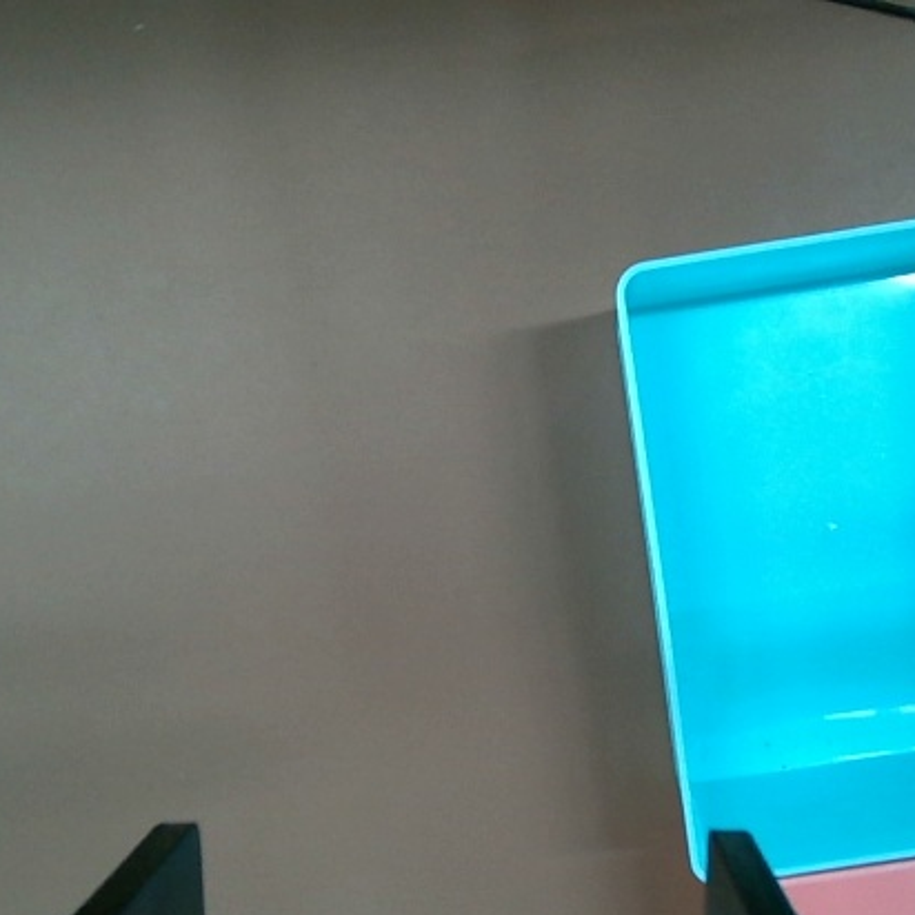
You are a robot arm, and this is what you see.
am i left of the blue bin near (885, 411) yes
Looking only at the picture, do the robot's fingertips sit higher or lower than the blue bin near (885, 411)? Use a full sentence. The robot's fingertips are lower in the picture.
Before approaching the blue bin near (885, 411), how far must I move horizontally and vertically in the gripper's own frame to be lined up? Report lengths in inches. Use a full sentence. In the gripper frame, pointing the fingers straight at the blue bin near (885, 411) calls for a shift of 9.3 in right and 3.7 in up.
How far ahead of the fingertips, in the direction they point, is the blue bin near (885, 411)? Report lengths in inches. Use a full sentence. In the pointing direction, the distance still to close between the jaws and the blue bin near (885, 411) is 14.4 in.
